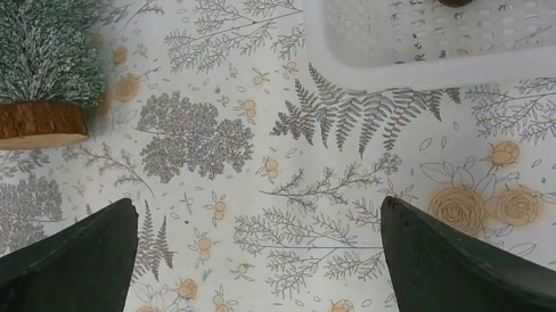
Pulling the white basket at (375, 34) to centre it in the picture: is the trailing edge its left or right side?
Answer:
right
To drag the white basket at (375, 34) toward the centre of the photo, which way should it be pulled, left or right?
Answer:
left
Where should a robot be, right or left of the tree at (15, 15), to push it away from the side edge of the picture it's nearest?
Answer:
left
